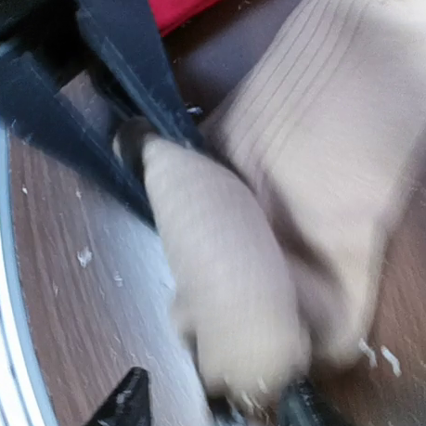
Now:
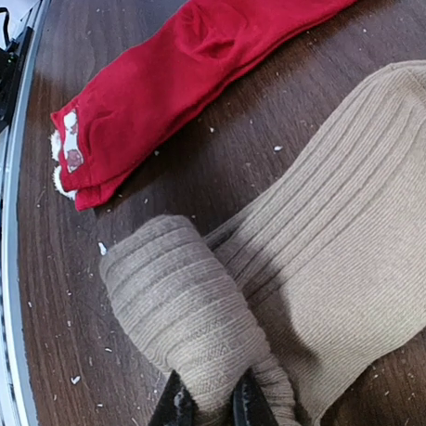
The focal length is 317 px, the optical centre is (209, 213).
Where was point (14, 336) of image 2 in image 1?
[2, 236]
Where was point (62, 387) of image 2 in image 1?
[66, 274]
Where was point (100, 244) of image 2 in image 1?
hidden
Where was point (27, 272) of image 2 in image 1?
[24, 163]
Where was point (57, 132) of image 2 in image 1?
hidden
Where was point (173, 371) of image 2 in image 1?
on the gripper
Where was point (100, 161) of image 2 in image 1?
hidden
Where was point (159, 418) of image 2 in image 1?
on the gripper
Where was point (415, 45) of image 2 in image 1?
out of view
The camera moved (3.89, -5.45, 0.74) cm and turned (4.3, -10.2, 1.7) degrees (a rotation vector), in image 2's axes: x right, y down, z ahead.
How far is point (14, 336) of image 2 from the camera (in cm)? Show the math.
In image 1: (2, 236)
Lens distortion: too large to triangulate
Estimated depth ~ 18.0 cm
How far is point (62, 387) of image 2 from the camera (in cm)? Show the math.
In image 1: (66, 274)
Lens distortion: too large to triangulate
Estimated depth ~ 14.7 cm
